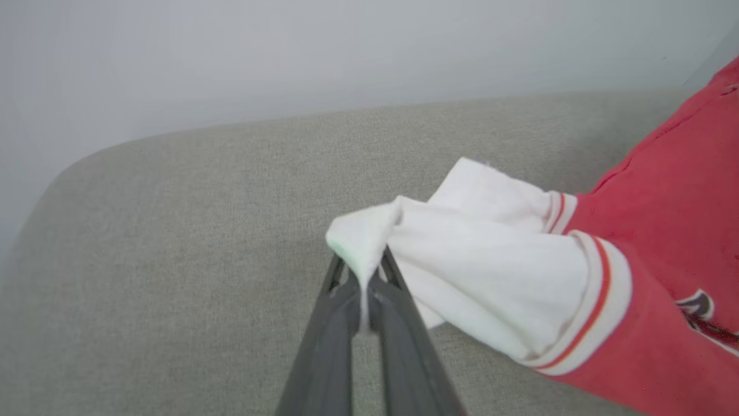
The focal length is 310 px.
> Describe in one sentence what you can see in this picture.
A gripper is pinching the white part of a red and white garment above a grey surface, with a pale wall behind.
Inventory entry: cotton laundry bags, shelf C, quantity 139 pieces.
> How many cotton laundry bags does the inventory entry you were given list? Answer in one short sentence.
The entry lists 139 pieces.
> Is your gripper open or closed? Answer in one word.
Closed
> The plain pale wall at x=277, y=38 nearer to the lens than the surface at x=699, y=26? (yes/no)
Yes.
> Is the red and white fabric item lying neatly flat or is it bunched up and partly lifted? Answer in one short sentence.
It is bunched up and partly lifted.
